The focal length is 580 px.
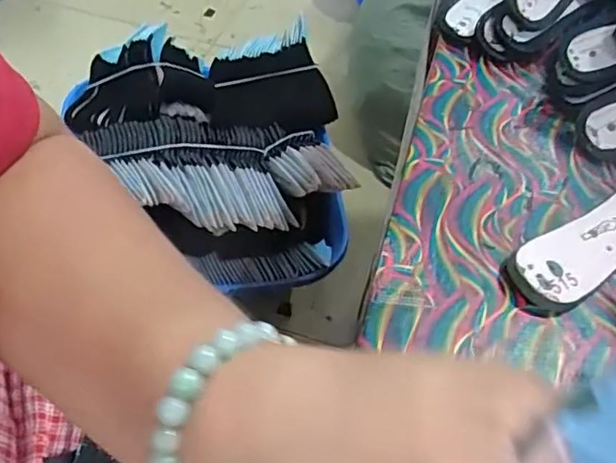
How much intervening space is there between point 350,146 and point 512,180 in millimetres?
989

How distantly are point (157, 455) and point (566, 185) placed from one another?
14.09 inches

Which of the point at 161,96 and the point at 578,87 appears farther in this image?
the point at 161,96

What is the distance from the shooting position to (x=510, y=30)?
496 mm

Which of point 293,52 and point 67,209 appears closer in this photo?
point 67,209

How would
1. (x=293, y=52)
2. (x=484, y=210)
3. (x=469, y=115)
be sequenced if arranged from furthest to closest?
(x=293, y=52)
(x=469, y=115)
(x=484, y=210)

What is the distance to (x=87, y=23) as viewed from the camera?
1.764 metres

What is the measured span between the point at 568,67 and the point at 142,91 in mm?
863

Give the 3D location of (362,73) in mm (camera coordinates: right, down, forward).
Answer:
(126, -366, 1334)

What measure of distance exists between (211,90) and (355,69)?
37.7 centimetres

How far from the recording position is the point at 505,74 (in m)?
0.490

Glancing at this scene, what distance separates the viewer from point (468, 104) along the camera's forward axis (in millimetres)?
462

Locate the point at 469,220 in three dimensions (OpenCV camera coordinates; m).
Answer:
(0.108, -0.008, 0.383)

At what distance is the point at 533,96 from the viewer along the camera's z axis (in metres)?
0.474

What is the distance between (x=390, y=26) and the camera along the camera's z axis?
1241 millimetres

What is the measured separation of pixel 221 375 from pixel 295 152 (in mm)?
812

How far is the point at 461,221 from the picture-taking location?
1.253ft

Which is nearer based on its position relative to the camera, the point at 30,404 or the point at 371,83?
the point at 30,404

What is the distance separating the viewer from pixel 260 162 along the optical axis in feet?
3.143

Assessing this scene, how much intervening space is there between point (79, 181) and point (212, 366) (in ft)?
0.482

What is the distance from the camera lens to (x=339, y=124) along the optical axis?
4.610ft

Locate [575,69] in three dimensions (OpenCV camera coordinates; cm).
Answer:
(20.9, -12.7, 45.1)

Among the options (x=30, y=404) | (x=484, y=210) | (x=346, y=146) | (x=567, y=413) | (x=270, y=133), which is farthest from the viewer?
(x=346, y=146)
